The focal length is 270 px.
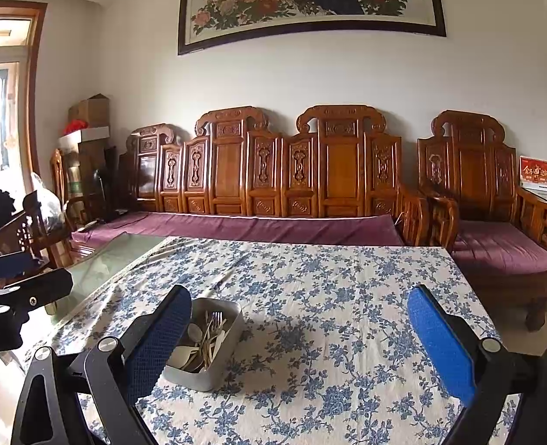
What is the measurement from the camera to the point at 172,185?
1.819 meters

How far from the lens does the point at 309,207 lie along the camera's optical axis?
1.552 m

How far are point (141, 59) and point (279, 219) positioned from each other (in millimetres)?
1732

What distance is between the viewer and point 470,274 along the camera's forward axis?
2.687ft

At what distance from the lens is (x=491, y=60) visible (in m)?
1.026

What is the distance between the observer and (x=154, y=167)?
1.863 m

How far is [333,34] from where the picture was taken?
1.312 metres

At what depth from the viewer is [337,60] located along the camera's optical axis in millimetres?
1366

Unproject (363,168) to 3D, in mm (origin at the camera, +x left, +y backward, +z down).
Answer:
(-506, -1438, -307)

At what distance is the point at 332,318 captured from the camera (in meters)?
0.561

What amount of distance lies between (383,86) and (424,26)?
517 mm

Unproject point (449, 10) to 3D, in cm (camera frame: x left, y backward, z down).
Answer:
(-107.7, -100.4, -135.4)

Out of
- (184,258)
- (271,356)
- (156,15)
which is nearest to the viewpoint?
(271,356)

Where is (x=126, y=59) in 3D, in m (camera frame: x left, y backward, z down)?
(1.310, -1.733, -1.371)

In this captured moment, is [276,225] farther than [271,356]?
Yes

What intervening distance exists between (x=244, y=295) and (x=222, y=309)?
0.109 m

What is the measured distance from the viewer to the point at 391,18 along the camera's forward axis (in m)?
1.147

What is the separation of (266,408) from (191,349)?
18.6cm

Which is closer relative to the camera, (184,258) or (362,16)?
(184,258)

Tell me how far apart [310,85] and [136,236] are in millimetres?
1276

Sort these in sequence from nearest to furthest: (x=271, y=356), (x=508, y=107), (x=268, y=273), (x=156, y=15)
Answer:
(x=271, y=356), (x=268, y=273), (x=508, y=107), (x=156, y=15)

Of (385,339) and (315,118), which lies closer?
(385,339)

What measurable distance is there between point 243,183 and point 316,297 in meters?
1.140
